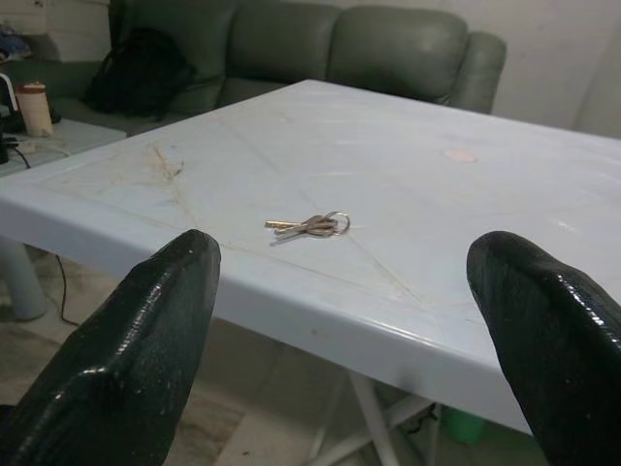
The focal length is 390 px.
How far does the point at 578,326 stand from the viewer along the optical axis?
6.4 centimetres

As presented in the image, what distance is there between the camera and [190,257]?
83 millimetres

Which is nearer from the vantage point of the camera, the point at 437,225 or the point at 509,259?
the point at 509,259

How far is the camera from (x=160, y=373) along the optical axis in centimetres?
6.6

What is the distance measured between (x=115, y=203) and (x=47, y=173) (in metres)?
0.093

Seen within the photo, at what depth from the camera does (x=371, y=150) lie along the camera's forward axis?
524mm

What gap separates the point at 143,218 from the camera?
31.3 cm

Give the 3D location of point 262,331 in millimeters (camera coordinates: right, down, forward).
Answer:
(-32, 72, 275)

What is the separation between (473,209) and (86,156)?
0.396 metres

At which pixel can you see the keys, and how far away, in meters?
[311,224], 0.323 meters

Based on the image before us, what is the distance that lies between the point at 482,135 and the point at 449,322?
0.545 meters

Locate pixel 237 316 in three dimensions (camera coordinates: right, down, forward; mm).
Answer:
(-50, 62, 278)

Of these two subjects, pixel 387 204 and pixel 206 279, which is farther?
pixel 387 204

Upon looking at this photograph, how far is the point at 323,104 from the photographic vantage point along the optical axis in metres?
0.756

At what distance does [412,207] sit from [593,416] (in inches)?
12.91

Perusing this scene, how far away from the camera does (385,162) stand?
490mm

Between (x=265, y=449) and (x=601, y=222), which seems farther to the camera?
(x=265, y=449)

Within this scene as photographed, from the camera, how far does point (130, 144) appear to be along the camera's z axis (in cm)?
44.9
